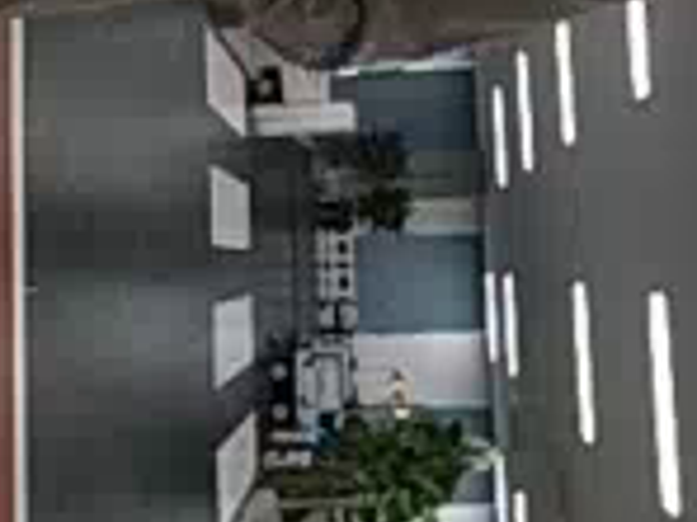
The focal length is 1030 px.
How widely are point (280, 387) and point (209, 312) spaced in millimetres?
3290

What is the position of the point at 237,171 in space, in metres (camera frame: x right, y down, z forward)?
(-0.879, -0.700, 7.944)

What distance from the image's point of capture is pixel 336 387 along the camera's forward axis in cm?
978.2

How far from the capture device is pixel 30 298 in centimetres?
318.9

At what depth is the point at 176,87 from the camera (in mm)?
5605

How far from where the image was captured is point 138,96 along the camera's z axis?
4.72 meters

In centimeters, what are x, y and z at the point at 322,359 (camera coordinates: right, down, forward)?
(-28.8, 91.1, 986.6)

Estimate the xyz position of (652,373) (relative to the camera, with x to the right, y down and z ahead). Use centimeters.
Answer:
(177.7, 65.6, 667.6)

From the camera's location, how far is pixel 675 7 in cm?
579.2

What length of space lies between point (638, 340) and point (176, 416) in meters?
3.20

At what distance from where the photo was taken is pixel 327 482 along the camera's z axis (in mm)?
8948

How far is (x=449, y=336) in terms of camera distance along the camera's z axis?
1084.4 cm

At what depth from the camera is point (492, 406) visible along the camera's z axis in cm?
1090.6

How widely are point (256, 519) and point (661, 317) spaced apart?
10.949 feet

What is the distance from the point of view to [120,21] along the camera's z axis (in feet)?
14.46
